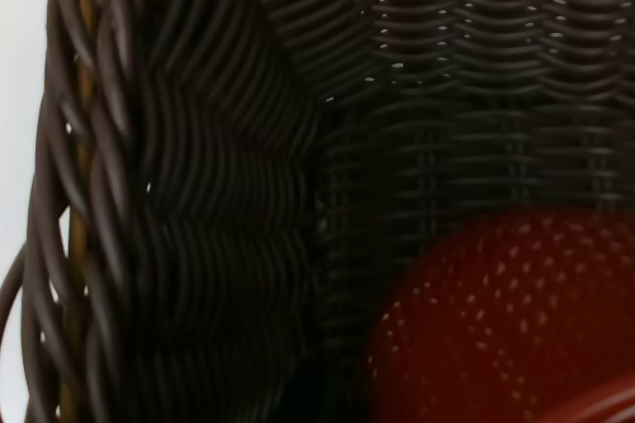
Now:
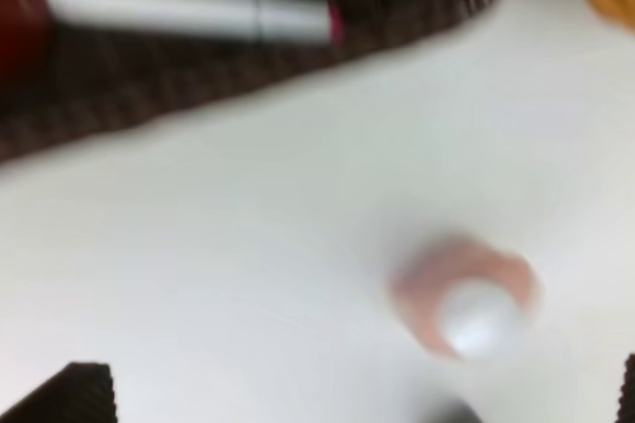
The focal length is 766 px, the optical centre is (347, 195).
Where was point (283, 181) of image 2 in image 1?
out of view
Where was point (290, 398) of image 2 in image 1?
out of view
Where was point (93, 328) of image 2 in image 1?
out of view
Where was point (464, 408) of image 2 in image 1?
out of view
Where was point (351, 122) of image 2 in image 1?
out of view
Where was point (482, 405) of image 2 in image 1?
out of view
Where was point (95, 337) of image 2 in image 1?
out of view
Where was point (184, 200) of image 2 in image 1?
out of view
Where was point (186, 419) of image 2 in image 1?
out of view
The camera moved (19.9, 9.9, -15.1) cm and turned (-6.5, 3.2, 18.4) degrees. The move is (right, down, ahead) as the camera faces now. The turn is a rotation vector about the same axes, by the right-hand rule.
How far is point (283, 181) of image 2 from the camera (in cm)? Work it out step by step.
Match in image 1: out of view, so can't triangulate
Depth by eye ≈ 35.6 cm
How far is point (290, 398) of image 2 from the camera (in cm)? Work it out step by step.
Match in image 1: out of view, so can't triangulate
Depth by eye ≈ 36.1 cm
